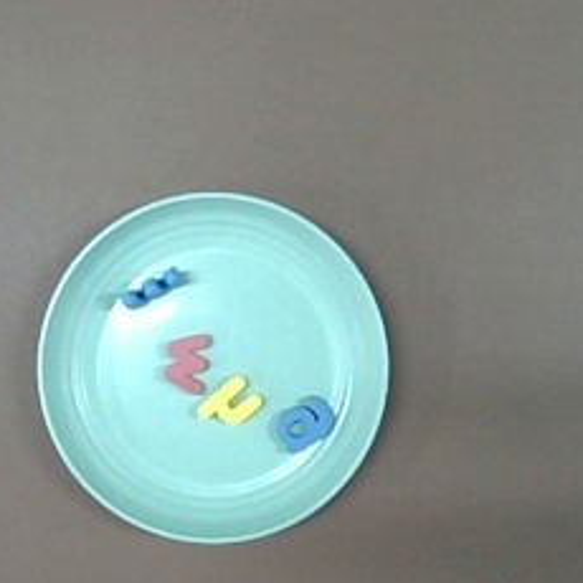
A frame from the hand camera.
9 centimetres wide hole, the green plate pass or not
(Y/N) N.
Compute the depth of the green plate in camera coordinates. 57.1 centimetres.
